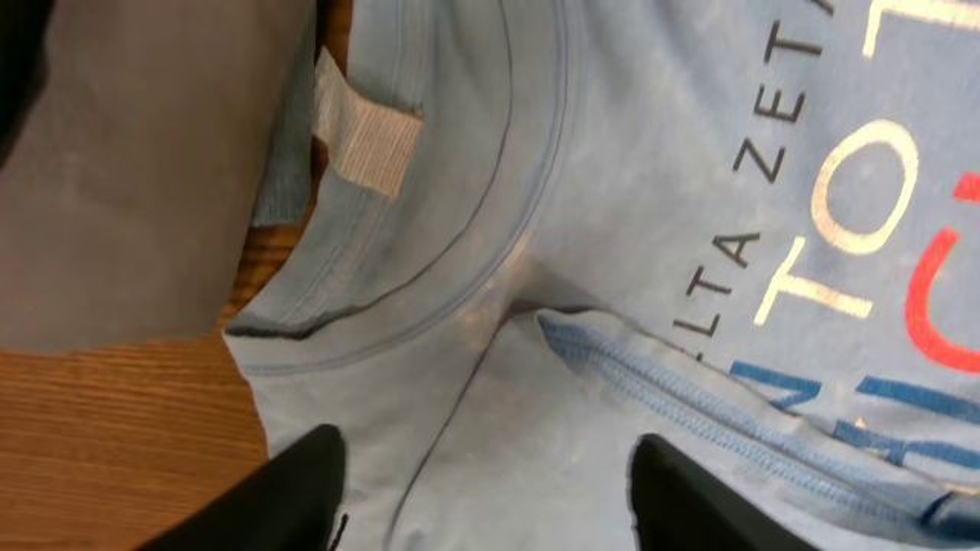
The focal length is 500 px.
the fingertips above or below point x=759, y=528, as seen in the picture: above
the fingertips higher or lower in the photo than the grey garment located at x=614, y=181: lower
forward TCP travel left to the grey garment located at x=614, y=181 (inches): 3
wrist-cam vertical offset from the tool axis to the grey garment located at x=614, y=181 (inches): 1 up
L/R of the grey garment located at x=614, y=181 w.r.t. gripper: right
